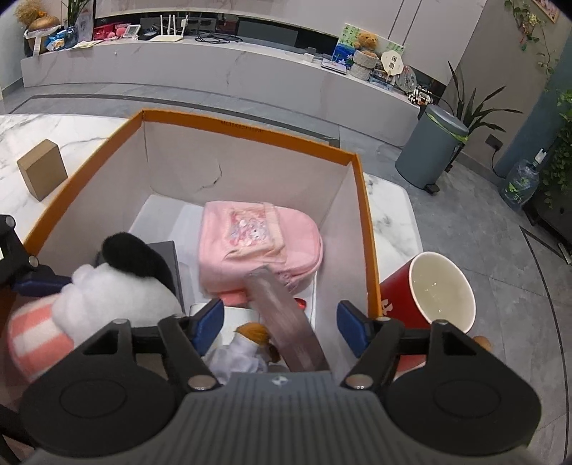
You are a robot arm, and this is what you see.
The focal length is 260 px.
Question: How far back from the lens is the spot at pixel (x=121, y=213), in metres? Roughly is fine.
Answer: Approx. 0.23 m.

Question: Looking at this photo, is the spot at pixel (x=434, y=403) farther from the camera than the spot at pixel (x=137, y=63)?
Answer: No.

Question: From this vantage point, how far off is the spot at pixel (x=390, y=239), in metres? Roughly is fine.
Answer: Approx. 0.35 m.

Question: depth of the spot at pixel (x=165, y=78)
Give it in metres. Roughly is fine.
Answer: Approx. 1.32 m.

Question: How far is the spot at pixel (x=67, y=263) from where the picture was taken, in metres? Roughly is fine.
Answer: Approx. 0.15 m.

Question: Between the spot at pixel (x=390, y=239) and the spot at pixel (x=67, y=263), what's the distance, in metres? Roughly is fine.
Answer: Approx. 0.37 m.

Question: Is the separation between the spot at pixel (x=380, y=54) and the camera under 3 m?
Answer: Yes.

